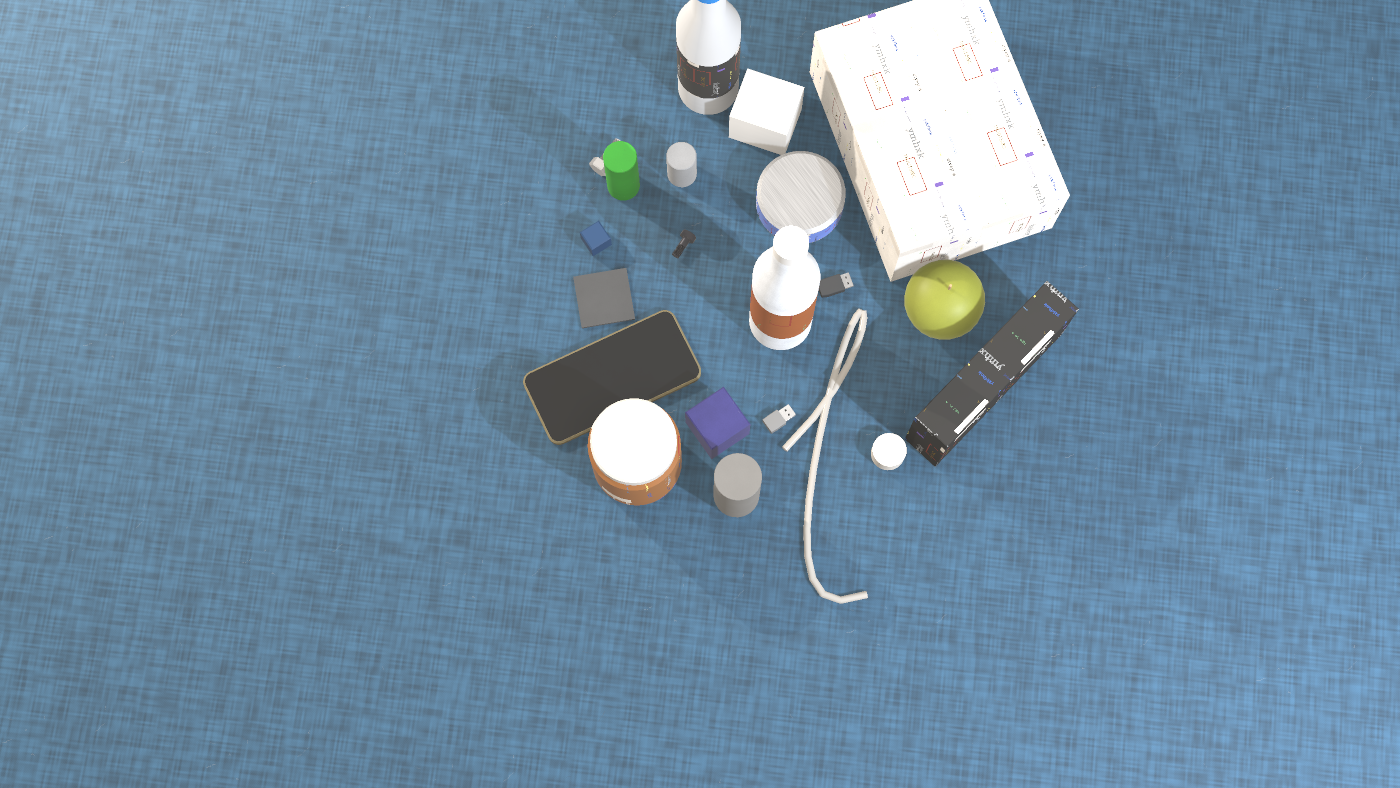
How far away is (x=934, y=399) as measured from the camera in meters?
1.658

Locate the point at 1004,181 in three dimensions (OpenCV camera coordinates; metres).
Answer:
(0.280, -0.196, 1.704)

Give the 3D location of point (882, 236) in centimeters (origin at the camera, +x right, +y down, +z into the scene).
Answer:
(17.2, -14.9, 174.5)

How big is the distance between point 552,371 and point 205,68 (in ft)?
1.542

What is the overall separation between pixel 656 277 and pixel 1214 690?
0.645 metres

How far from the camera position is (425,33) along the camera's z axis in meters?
1.843

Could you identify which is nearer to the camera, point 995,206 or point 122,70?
point 995,206

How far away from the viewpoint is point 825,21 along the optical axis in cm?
184.4

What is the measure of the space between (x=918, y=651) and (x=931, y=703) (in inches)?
1.90

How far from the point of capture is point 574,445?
1741 millimetres

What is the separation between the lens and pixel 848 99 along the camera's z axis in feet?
5.655

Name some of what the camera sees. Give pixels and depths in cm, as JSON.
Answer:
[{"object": "block", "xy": [595, 238], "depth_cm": 176.8}, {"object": "can", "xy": [801, 194], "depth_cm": 176.4}]

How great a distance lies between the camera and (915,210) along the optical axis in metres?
1.697

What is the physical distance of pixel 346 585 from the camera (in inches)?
67.33

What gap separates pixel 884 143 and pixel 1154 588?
1.576ft

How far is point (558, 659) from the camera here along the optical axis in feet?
5.555
